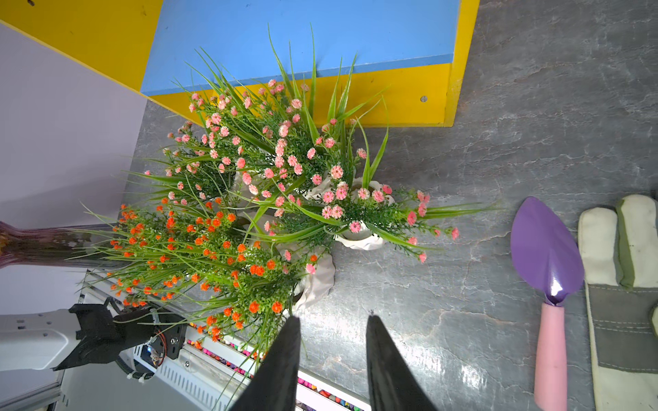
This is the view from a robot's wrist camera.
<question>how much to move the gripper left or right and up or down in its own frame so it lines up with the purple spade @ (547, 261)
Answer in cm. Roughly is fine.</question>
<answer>right: 23, down: 8</answer>
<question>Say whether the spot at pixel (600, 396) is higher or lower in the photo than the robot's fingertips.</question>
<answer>lower</answer>
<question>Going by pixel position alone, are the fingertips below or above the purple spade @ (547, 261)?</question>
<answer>below</answer>
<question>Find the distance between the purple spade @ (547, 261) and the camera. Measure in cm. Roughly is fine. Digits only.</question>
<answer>25</answer>
